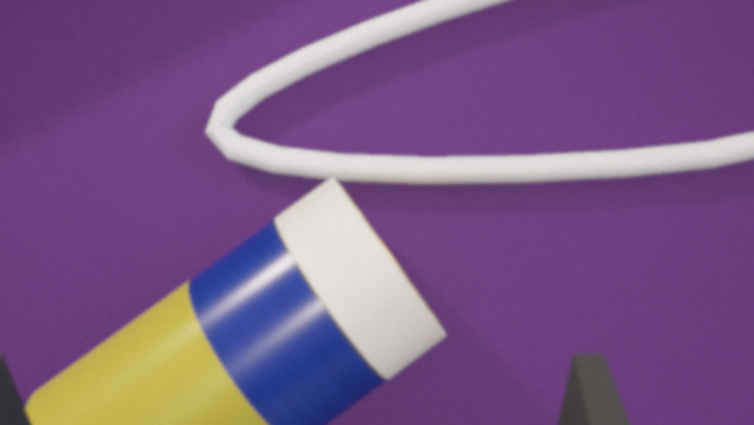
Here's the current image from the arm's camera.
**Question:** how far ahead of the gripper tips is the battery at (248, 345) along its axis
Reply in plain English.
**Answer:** I'd say 0.9 cm.

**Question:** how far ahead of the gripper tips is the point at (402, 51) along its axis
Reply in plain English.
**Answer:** I'd say 7.0 cm.

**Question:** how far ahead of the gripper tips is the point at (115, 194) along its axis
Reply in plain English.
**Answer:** I'd say 5.1 cm.

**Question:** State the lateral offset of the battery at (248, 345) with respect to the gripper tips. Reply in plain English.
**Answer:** It's 0.8 cm left.

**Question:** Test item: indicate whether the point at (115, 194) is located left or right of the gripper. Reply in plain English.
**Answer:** From what I can see, left.

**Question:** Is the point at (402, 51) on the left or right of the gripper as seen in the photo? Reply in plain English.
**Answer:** Pretty sure it's right.

